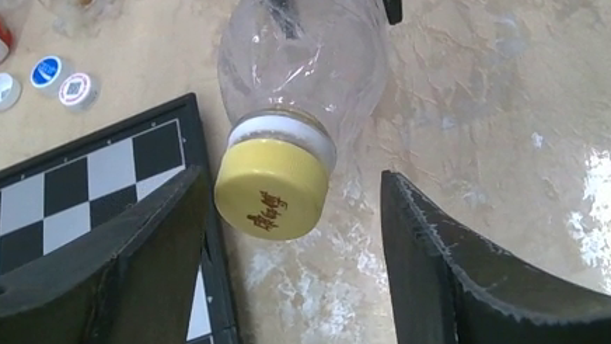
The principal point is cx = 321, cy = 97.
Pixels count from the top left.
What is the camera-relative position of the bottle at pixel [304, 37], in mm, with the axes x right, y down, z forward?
[-5, -18, 166]
